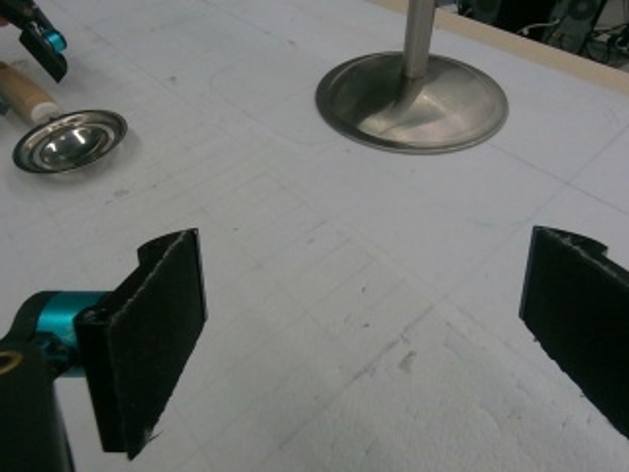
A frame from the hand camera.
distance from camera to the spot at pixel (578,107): 0.316 m
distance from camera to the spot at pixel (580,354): 0.082 m
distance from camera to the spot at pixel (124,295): 0.072 m
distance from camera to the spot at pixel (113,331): 0.065 m
